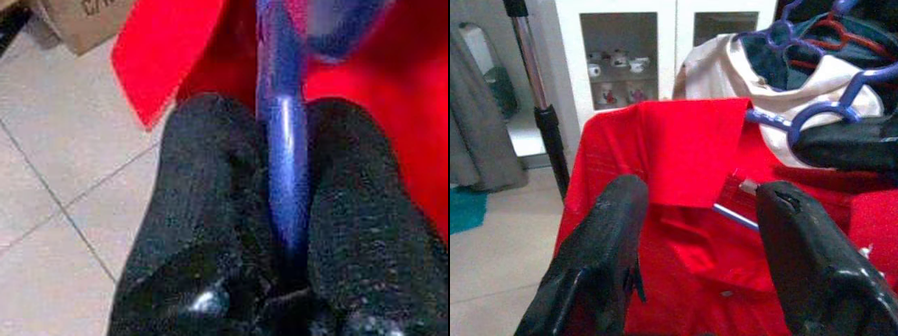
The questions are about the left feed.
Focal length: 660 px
Is the distance from the camera to the spot at pixel (x=267, y=286) smaller than the distance from the camera to the spot at pixel (x=62, y=171)? Answer: yes
How far into the scene is the spot at pixel (x=291, y=208), counting from the camera, in cm? Answer: about 7.2 cm
From where this photo was taken, how far away is the spot at pixel (x=383, y=176), in cm? Answer: about 7.2 cm
